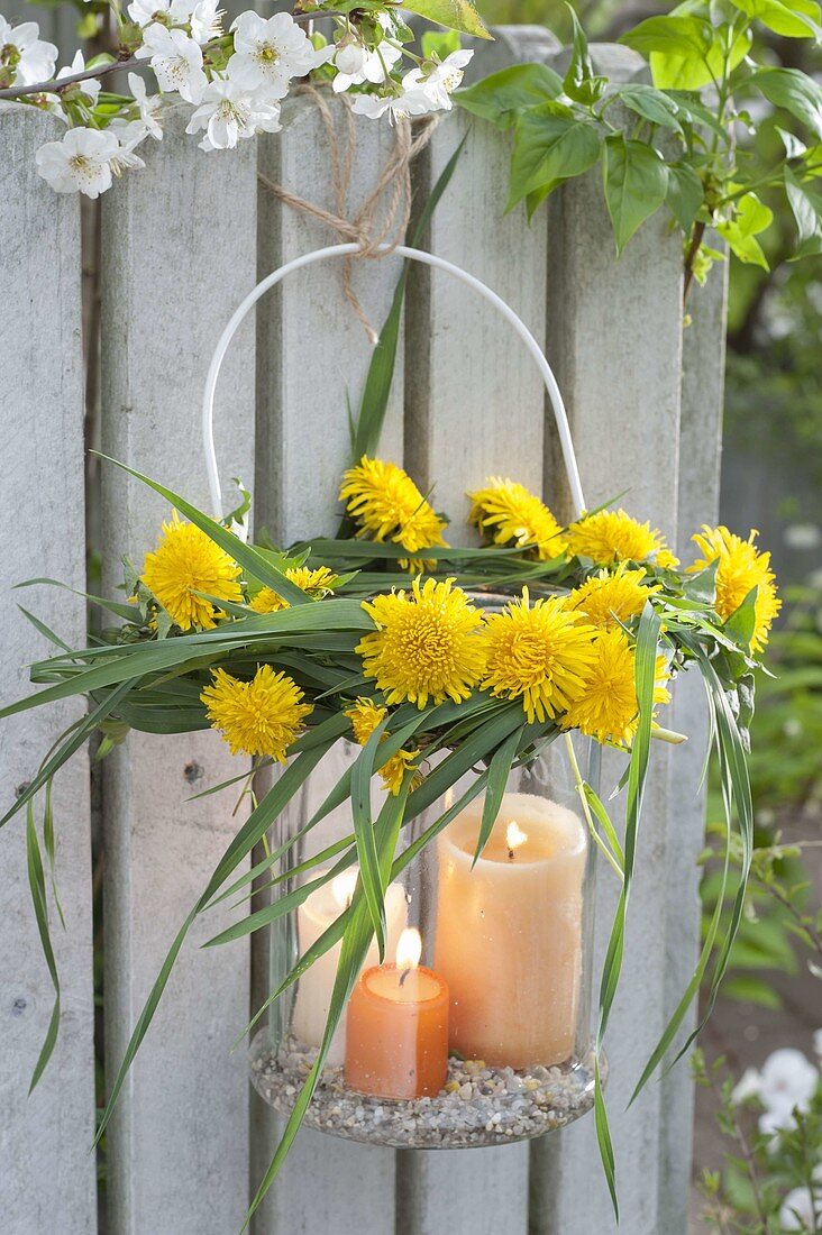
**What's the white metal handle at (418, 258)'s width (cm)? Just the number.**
14.5

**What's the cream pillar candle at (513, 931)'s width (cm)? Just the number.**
5.8

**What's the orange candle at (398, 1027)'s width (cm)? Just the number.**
4.0

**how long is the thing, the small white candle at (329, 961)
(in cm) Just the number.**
7.5

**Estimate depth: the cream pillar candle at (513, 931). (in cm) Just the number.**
78.2

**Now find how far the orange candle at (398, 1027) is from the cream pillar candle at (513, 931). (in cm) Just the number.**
6.0

